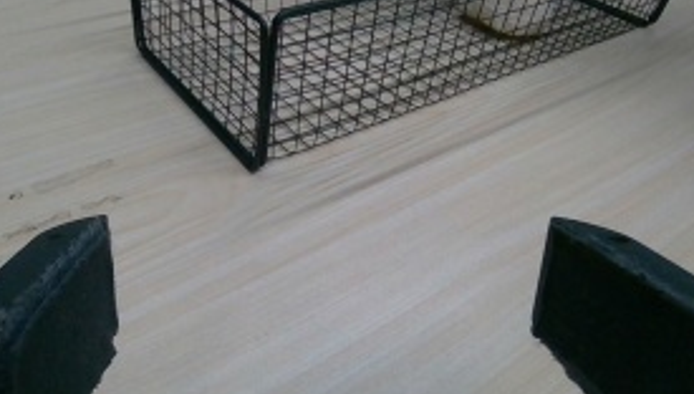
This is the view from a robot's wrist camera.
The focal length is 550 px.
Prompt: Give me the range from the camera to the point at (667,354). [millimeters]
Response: 75 millimeters

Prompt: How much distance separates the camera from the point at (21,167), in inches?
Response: 10.0 inches

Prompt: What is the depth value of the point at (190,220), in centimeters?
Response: 24.3 centimeters

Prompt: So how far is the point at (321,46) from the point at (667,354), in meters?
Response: 0.322 meters

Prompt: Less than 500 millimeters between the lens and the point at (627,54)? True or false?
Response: true

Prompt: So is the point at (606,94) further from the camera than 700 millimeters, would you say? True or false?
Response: false

